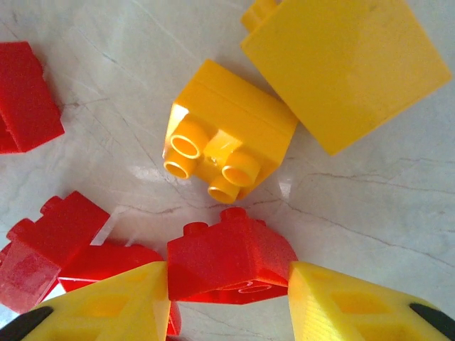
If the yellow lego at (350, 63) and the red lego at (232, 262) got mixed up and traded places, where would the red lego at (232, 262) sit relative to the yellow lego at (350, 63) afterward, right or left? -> right
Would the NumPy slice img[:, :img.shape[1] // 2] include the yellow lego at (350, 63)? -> no
